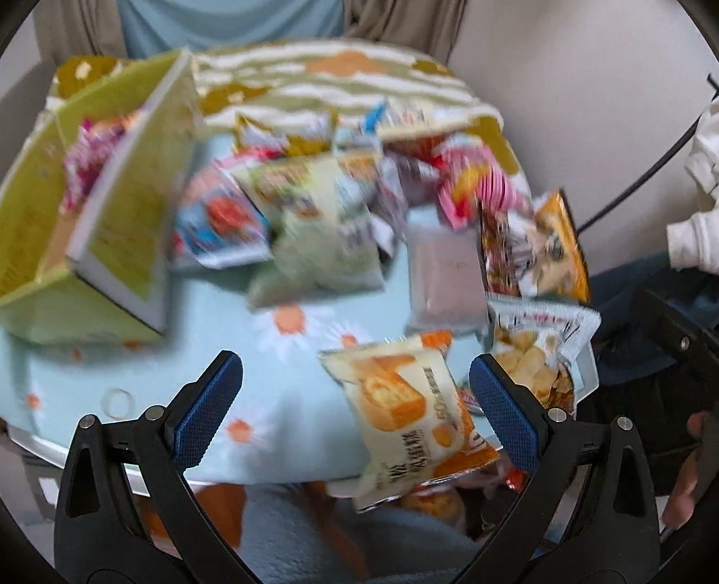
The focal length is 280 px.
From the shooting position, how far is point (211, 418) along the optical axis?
0.078 m

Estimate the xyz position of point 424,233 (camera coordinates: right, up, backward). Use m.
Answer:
(0.058, 0.052, -0.243)

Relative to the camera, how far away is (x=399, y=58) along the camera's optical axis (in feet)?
2.623

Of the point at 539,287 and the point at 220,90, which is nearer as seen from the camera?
the point at 539,287

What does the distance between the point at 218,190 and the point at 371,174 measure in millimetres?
115

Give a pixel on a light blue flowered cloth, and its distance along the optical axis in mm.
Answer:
[276,397], 198 mm

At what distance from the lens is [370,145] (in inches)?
9.19

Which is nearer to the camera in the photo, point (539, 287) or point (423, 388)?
point (423, 388)

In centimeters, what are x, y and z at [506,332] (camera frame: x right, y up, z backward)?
(11.7, -3.4, -20.1)

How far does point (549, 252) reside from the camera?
202 mm

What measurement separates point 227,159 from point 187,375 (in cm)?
18.5

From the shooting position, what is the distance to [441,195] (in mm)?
269

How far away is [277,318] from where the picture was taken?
0.223 m

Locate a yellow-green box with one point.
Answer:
[99, 215]

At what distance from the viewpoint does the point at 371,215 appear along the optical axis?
221mm

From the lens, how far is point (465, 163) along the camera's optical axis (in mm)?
249

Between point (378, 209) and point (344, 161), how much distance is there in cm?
5.0

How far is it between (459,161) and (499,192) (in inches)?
2.06

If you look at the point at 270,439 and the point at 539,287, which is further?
the point at 539,287
